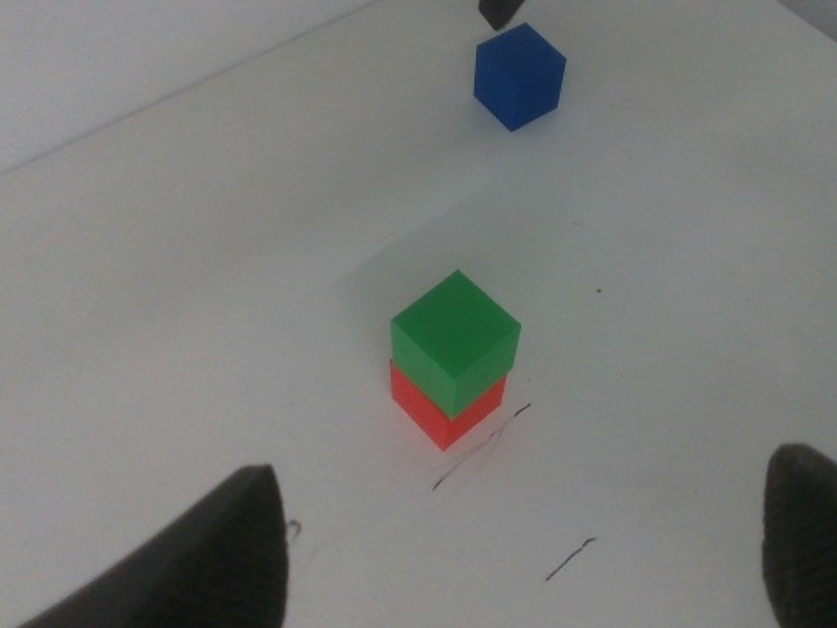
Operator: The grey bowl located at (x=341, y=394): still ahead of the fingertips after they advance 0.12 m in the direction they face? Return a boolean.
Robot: I can't find the grey bowl in this picture.
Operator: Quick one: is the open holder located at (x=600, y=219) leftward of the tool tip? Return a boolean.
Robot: I don't see any open holder in this image.
